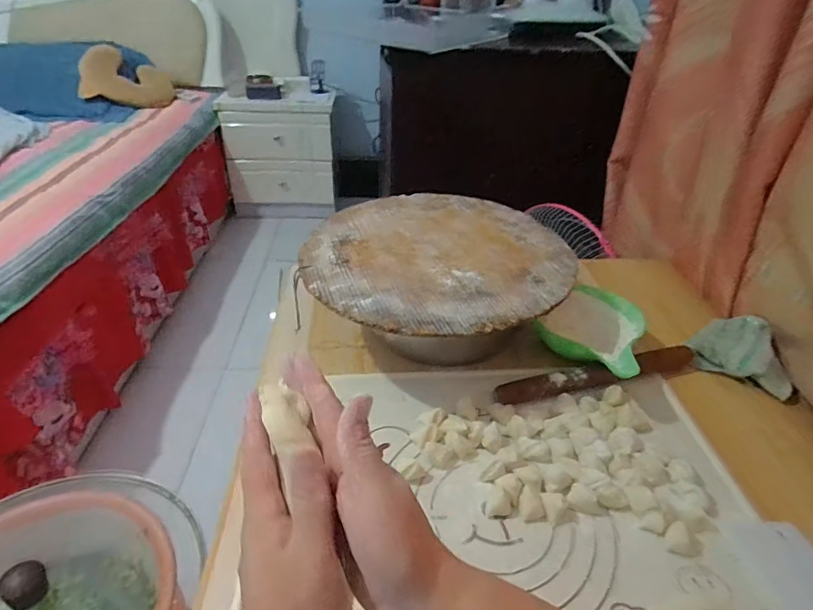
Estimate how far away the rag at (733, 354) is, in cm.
63.8
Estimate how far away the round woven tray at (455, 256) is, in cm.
65.2
